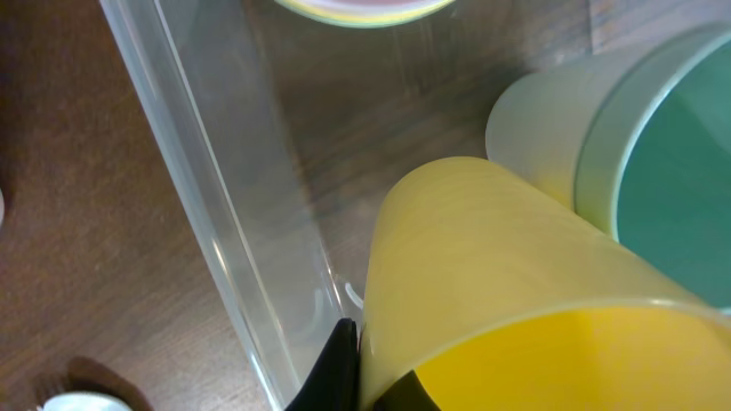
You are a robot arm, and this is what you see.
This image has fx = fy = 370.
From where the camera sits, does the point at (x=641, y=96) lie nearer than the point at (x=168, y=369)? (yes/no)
Yes.
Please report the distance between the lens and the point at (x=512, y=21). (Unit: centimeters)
17.4 cm.
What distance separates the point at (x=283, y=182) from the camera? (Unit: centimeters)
19.0 cm.
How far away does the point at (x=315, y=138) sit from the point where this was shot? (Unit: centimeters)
18.4 cm.
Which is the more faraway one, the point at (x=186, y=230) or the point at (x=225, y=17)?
The point at (x=186, y=230).
